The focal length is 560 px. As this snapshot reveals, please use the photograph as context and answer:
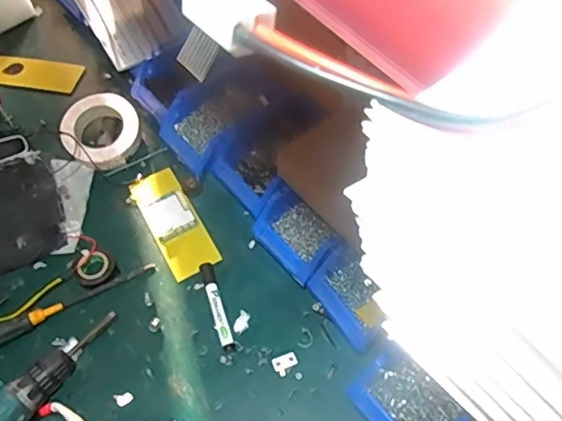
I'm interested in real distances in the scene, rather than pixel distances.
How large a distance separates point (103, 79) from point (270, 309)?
1.957ft

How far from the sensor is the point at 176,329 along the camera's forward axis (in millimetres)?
751

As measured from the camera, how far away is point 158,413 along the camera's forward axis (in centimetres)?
68.6

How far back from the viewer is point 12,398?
0.650m

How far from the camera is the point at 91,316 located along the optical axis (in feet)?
2.490

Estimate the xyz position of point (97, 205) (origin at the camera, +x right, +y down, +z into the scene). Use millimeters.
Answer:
(-285, -8, 868)

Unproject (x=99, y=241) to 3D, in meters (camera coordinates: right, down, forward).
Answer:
(-0.268, 0.046, 0.821)

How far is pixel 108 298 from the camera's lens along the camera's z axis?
769mm

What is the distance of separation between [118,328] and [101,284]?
2.69 inches

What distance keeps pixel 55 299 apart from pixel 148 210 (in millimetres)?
183

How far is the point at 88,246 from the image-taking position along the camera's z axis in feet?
2.655

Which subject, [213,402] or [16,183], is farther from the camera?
[16,183]

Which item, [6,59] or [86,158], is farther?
[6,59]

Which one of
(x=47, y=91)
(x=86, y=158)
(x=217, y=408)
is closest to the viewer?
(x=217, y=408)

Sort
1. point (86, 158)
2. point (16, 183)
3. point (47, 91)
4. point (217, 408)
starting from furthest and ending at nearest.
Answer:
point (47, 91) > point (86, 158) > point (16, 183) > point (217, 408)

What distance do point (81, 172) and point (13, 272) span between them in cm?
18.7

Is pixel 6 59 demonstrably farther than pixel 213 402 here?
Yes

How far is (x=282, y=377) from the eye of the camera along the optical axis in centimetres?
70.2

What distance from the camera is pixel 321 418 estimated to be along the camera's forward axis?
0.675 meters

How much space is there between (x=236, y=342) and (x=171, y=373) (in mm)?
91

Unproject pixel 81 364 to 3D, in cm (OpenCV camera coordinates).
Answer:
(-26.0, 20.1, 72.5)

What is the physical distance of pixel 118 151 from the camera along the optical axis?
0.892m

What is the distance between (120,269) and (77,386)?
0.537ft
